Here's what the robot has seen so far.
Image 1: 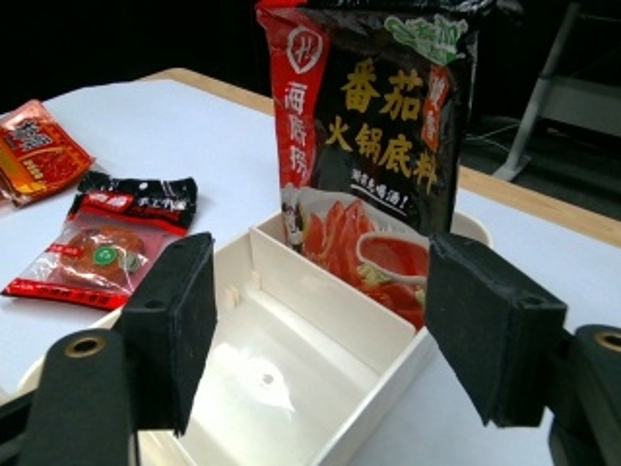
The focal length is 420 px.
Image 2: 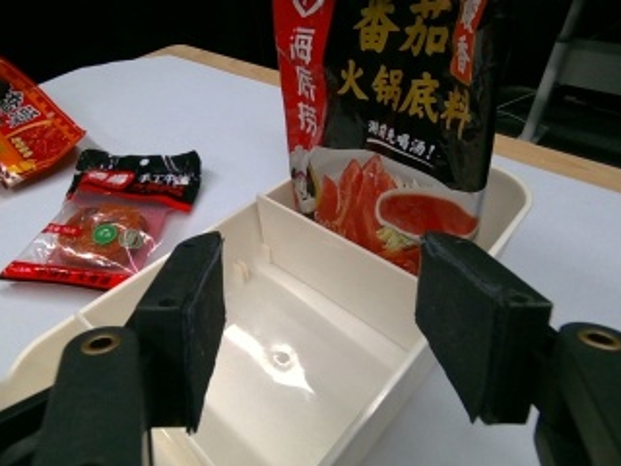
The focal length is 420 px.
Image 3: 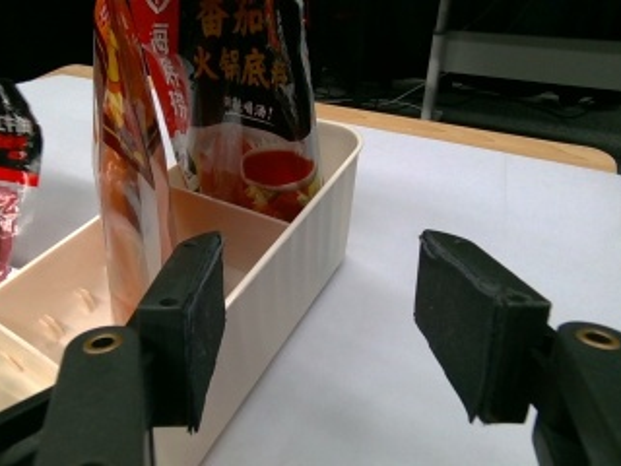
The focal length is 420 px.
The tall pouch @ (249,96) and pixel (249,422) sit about 168 mm from each other.
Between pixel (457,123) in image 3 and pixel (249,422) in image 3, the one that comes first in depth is pixel (249,422) in image 3.
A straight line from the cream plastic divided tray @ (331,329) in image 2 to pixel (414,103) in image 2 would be 136 mm long.
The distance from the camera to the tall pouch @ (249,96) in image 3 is 218 mm.
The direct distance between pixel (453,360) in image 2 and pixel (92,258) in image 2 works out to 264 mm.
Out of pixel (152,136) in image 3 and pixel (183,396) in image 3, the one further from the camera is pixel (152,136) in image 3.
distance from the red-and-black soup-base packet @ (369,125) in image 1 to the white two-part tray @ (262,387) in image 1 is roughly 163 mm
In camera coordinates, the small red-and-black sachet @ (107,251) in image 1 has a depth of 311 mm.
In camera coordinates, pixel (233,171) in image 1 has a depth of 445 mm.
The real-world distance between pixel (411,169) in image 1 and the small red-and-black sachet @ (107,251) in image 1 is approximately 235 mm.
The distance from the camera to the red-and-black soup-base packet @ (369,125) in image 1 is 213 mm.
